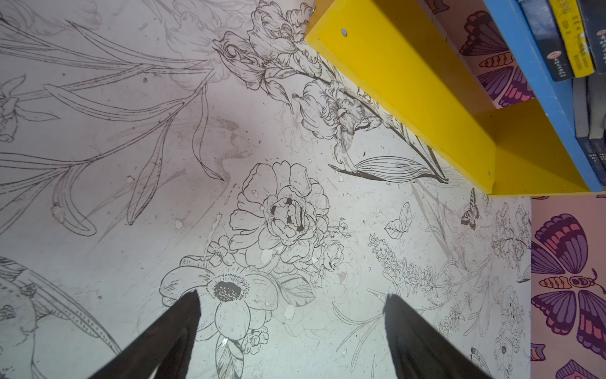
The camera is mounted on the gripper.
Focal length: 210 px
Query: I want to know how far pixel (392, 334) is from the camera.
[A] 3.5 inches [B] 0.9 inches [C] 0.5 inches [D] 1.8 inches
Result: A
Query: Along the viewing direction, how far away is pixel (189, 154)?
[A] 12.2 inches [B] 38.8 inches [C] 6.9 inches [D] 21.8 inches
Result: C
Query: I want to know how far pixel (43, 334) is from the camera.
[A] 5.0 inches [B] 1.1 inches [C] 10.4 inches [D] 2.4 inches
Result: A
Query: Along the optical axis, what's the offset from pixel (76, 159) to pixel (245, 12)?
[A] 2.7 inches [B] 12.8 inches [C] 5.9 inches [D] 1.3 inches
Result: A
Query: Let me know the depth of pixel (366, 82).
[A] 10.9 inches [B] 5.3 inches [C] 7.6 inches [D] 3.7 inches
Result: A
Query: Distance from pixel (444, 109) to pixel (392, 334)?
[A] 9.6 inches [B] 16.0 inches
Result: B
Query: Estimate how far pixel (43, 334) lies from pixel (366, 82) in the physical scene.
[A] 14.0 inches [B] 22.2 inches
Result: A
